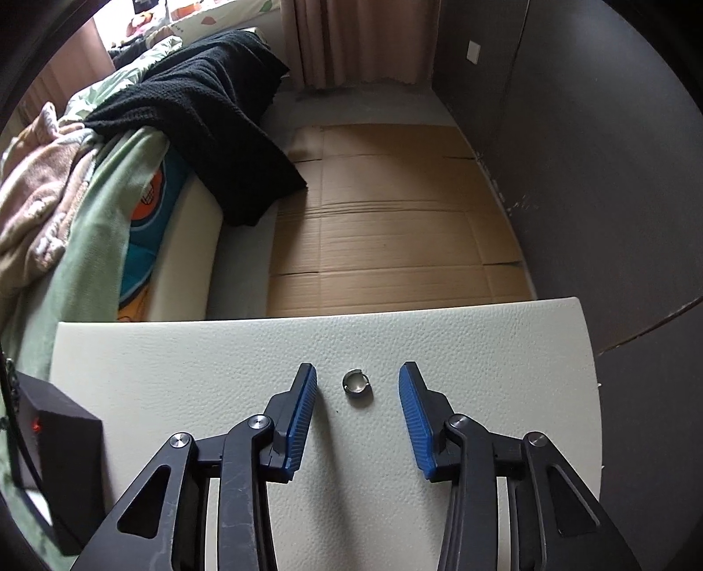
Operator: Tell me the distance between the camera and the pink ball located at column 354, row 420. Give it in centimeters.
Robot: This photo doesn't show any pink ball.
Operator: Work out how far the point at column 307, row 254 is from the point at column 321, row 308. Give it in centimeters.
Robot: I get 15.4 centimetres.
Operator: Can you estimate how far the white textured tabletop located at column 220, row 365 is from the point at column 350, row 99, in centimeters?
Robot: Somewhere around 131.5 centimetres.
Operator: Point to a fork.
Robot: No fork in view, so I can't say.
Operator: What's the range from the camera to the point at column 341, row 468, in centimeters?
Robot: Depth: 11.0 centimetres.
